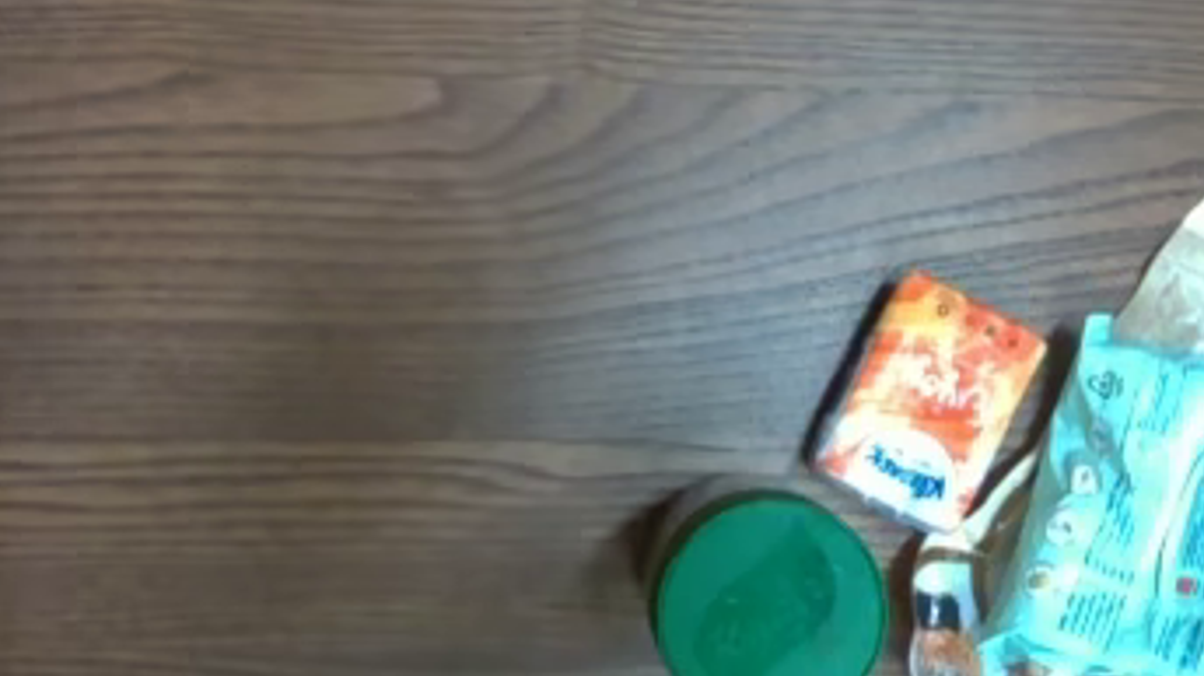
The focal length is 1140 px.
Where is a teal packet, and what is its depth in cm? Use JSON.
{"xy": [1174, 432], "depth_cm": 37.2}
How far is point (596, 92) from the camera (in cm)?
38.8
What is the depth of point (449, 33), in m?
0.38
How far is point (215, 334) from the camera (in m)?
0.38
